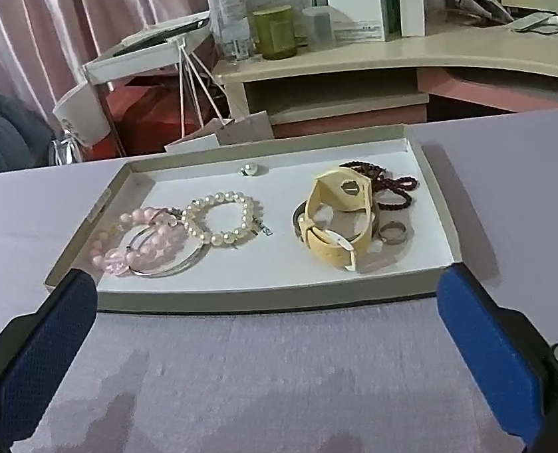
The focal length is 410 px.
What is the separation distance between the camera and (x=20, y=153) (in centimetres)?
105.6

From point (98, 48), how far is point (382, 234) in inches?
40.22

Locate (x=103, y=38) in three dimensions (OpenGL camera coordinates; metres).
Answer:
(-0.492, 0.506, -0.978)

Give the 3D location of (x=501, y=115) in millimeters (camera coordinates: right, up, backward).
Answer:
(253, 115, -403)

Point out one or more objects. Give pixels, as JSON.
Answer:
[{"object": "small metal ring", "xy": [392, 233]}, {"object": "watch strap", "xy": [339, 223]}]

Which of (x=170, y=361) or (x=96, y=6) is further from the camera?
(x=96, y=6)

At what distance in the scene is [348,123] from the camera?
77.3 cm

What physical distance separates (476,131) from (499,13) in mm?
546

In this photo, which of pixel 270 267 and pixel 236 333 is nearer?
pixel 236 333

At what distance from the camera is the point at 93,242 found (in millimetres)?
345

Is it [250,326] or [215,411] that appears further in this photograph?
[250,326]

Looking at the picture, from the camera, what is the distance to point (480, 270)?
0.255 meters

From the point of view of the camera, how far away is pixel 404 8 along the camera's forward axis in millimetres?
697

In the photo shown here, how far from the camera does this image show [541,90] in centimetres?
56.9

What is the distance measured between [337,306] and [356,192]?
3.90 inches

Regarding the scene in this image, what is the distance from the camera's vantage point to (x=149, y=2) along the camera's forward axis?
36.77 inches

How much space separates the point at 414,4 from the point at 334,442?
2.526 ft

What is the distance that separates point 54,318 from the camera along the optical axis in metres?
0.087
